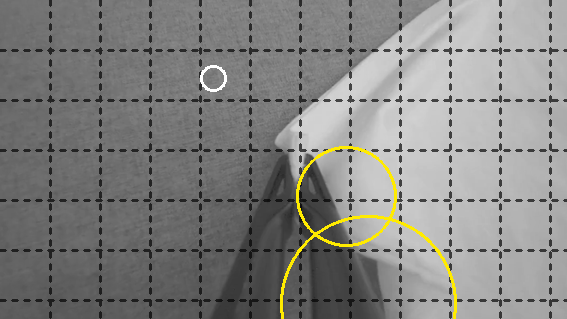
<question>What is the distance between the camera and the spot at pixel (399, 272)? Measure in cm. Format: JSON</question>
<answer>{"estimate_cm": 12.1}</answer>
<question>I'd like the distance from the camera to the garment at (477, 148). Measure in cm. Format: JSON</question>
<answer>{"estimate_cm": 14.4}</answer>
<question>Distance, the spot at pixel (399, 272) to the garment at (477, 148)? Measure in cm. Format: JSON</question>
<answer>{"estimate_cm": 8.5}</answer>
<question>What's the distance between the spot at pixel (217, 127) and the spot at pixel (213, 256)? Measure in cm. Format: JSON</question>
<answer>{"estimate_cm": 5.7}</answer>
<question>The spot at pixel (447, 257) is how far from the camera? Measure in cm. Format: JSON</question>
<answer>{"estimate_cm": 12.8}</answer>
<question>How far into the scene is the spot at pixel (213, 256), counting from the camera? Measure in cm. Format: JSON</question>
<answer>{"estimate_cm": 11.2}</answer>
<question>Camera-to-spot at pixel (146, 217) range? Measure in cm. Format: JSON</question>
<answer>{"estimate_cm": 11.2}</answer>
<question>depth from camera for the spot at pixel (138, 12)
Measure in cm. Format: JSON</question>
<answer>{"estimate_cm": 13.0}</answer>
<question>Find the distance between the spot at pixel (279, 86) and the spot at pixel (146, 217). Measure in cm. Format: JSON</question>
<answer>{"estimate_cm": 8.5}</answer>
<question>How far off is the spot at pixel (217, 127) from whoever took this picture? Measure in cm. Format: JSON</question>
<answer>{"estimate_cm": 12.2}</answer>
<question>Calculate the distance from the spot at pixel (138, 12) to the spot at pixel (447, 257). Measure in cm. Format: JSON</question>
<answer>{"estimate_cm": 20.1}</answer>
